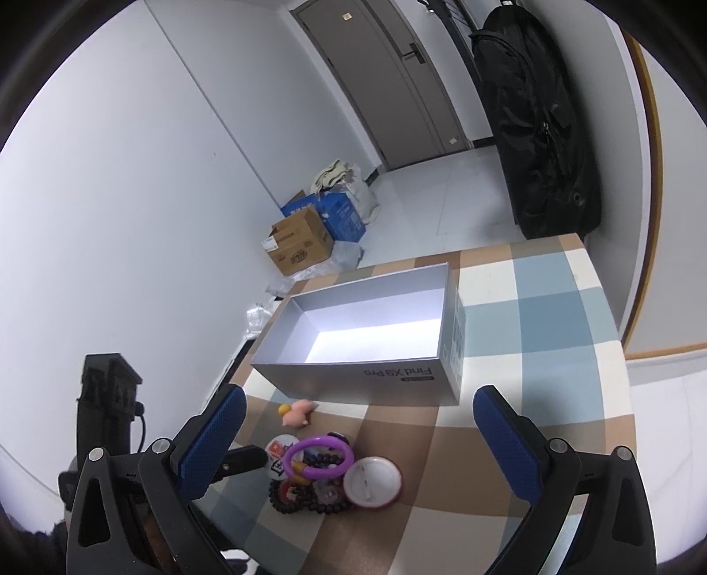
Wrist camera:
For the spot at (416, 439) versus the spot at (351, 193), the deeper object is the spot at (351, 193).
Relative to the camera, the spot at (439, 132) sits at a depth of 1.9 metres.
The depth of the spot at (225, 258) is 1.1 metres.
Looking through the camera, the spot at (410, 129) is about 2.0 metres away.
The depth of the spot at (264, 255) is 1.3 metres.
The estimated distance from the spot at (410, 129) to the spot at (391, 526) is 2.6 metres.
